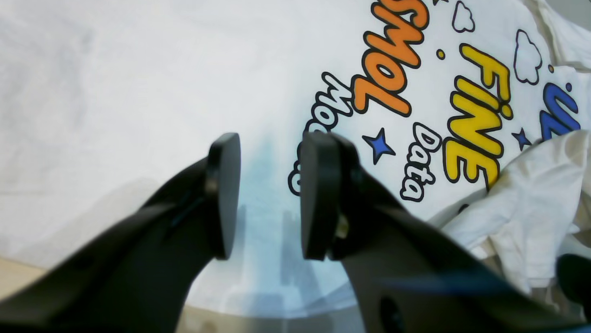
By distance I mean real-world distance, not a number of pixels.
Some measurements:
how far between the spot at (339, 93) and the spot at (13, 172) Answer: 213 mm.
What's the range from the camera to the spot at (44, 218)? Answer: 151 mm.
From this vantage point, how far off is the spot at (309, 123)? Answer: 219 mm.
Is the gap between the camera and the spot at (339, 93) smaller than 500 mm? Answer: Yes.
